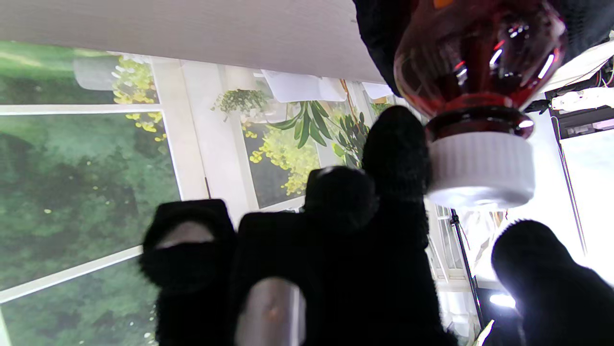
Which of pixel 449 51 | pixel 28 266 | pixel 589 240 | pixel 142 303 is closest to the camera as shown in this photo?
pixel 449 51

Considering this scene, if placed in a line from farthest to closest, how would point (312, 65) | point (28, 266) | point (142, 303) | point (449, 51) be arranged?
point (312, 65)
point (142, 303)
point (28, 266)
point (449, 51)

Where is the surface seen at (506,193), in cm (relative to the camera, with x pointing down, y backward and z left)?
(0.9, -9.8, -7.2)

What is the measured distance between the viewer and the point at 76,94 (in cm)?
35.0

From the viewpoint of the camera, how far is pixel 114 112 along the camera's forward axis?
378mm

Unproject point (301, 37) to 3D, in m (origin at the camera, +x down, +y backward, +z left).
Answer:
(-0.240, -0.472, 0.021)

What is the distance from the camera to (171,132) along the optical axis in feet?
1.399

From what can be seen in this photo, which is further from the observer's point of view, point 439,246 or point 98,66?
point 439,246

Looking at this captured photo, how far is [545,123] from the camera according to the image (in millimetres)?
3141

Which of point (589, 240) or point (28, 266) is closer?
point (28, 266)

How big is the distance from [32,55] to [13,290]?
0.925 feet

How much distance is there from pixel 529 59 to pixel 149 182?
450 millimetres

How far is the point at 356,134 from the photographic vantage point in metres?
0.824

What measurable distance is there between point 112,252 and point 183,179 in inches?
5.41

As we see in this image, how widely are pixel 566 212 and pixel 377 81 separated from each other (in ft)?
12.089

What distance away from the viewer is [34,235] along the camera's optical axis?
0.304 meters

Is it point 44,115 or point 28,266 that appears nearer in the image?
point 28,266

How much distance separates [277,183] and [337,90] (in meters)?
0.377

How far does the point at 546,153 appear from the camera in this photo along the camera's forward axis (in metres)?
3.184

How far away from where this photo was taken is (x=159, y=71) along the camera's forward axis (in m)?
0.424

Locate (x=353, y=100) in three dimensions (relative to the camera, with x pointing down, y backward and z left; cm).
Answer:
(-23.3, -86.4, -13.2)

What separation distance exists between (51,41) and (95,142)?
0.434 feet
